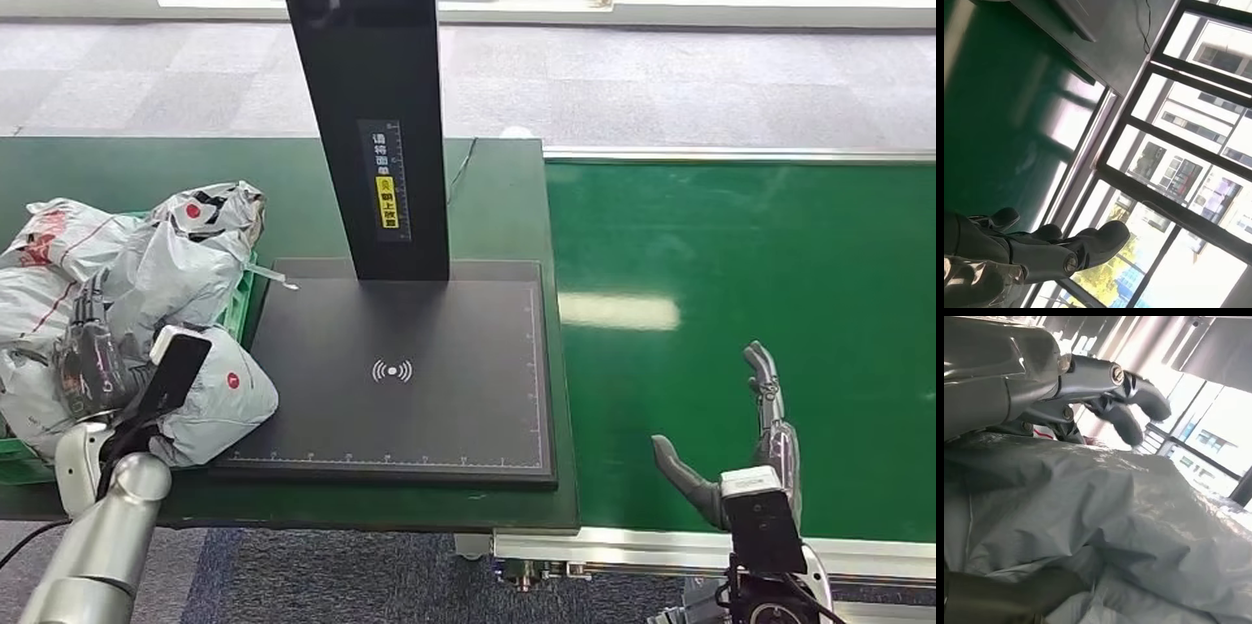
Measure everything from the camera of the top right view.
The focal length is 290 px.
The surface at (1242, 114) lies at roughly 2330 millimeters from the camera.
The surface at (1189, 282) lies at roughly 2299 millimeters from the camera.
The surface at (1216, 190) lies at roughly 2331 millimeters from the camera.
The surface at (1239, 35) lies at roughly 2370 millimeters from the camera.
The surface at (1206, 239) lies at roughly 2282 millimeters from the camera.
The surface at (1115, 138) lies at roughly 2514 millimeters from the camera.
